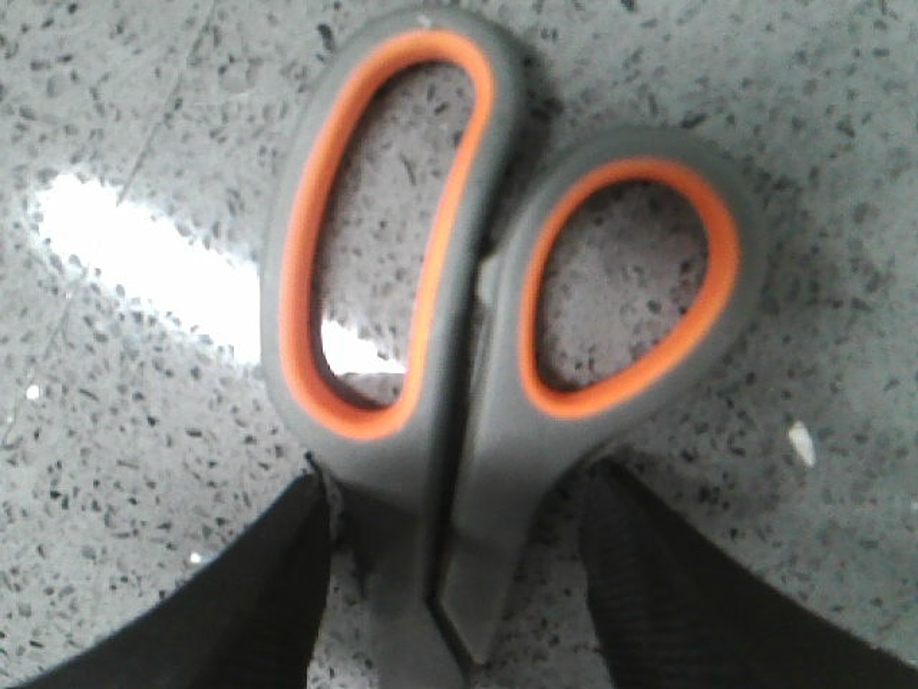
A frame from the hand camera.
The picture puts the scissors at x=445, y=472 at a depth of 12 cm.
